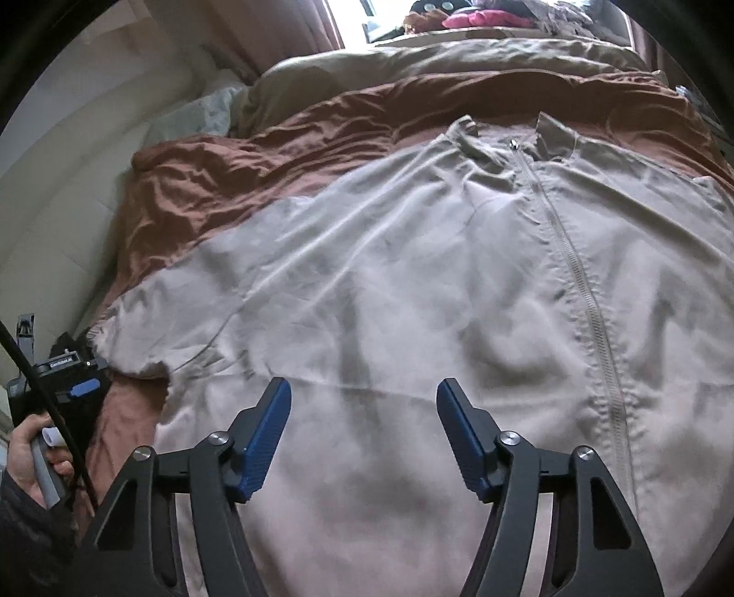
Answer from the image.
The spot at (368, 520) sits 144 millimetres from the camera.
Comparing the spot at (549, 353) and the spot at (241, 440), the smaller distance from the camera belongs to the spot at (241, 440).
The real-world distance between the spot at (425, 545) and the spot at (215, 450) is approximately 139 millimetres.
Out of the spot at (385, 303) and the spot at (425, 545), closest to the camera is the spot at (425, 545).
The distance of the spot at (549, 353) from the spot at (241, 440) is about 209 millimetres.
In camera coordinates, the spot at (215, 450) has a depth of 69 millimetres.
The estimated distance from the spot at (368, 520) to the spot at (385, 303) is 190 millimetres.
